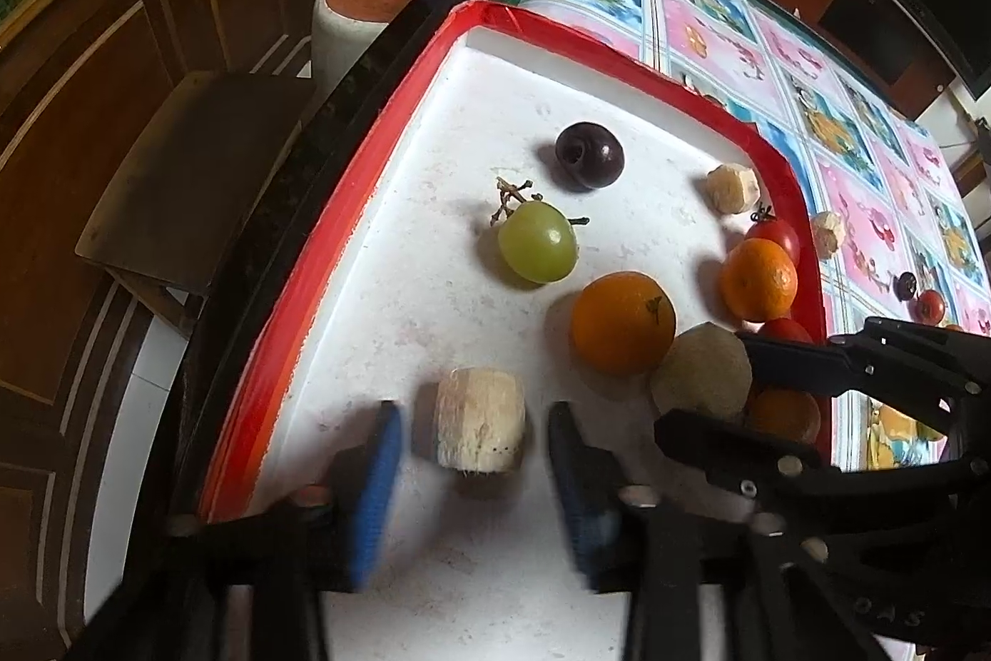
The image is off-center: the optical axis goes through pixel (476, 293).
From the gripper camera's point of view, where exactly is the pale cut cylinder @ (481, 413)? Please answer with x, y, z in centimetres using the axes x right, y down, z forward. -> (0.2, 2.9, 10.9)
Assuming the axes x right, y down, z forward, what is the location of the green grape in centimetres relative to the camera? -> (1.9, -1.9, 13.6)
